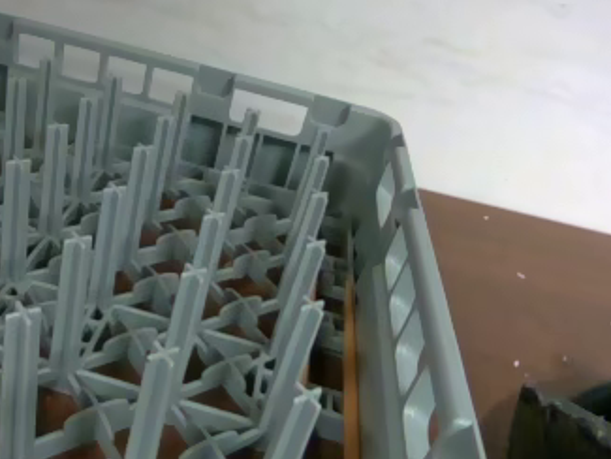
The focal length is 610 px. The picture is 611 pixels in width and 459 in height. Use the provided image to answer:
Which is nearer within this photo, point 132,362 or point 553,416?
point 553,416

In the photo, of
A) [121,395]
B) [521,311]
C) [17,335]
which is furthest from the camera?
[521,311]

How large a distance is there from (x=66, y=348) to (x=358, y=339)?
16.7 cm

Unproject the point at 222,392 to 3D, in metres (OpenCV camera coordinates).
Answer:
(-0.044, 0.085, 0.318)

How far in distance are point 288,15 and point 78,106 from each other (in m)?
0.213

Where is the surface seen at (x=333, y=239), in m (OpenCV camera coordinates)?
(0.020, 0.008, 0.487)

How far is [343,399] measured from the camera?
13.02 inches

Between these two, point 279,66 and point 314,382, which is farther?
point 279,66

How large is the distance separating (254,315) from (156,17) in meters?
0.340

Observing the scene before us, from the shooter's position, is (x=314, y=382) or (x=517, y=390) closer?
(x=314, y=382)

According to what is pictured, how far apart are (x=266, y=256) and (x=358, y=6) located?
0.900ft

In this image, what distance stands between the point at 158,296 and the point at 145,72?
22.5 centimetres

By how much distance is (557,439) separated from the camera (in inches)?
3.51

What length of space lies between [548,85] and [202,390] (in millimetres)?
463

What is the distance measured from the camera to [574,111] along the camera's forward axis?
0.622 m

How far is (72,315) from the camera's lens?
275 millimetres

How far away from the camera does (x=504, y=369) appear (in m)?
0.429

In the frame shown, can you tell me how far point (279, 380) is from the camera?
0.932ft

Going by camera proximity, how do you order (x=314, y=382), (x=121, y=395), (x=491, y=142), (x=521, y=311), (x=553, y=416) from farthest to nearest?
(x=491, y=142) > (x=521, y=311) > (x=314, y=382) > (x=121, y=395) > (x=553, y=416)

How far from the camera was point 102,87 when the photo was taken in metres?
0.484

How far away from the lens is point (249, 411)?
0.309m

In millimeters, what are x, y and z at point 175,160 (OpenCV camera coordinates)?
(-107, -56, 490)

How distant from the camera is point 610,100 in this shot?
617 mm
